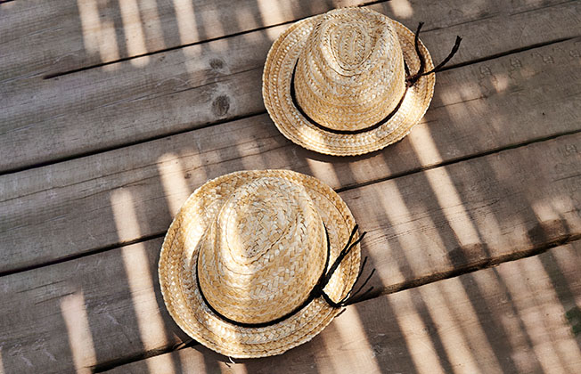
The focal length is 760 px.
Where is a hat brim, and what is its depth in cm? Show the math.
Pixel: (187, 257)
Opposite edges: (162, 293), (358, 247)
Apparent size = √((358 − 162)² + (293 − 247)²) = 201 px
Real size ≈ 27.5 cm
Distance = focal length × real size / apparent size = 760 × 27.5 / 201 = 104.0 cm
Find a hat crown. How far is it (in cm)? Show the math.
Pixel: (262, 252)
Opposite edges: (233, 320), (292, 182)
Apparent size = √((292 − 233)² + (320 − 182)²) = 150 px
Real size ≈ 18.7 cm
Distance = focal length × real size / apparent size = 760 × 18.7 / 150 = 94.7 cm
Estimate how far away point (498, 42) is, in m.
1.243
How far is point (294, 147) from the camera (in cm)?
116.4
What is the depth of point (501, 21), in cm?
126.1
